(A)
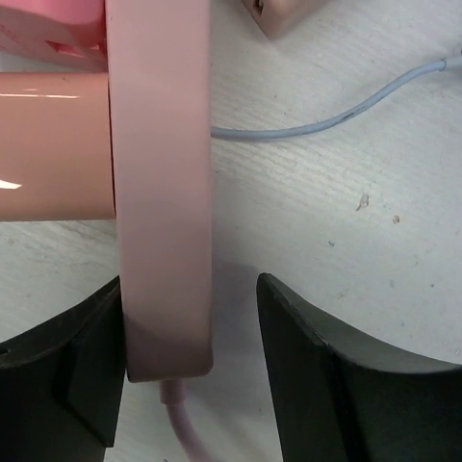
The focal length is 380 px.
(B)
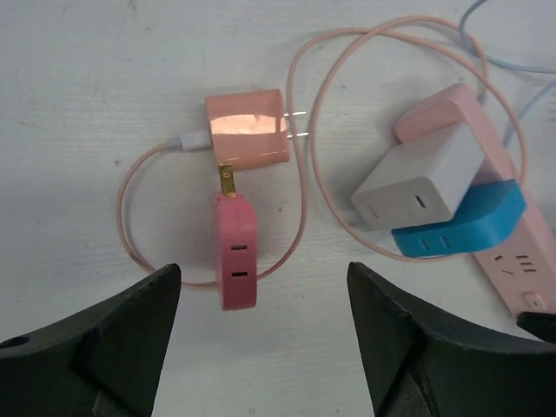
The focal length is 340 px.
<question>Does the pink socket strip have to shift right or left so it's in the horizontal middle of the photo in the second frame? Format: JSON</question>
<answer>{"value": "left"}</answer>
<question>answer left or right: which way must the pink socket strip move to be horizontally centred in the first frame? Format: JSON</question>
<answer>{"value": "right"}</answer>
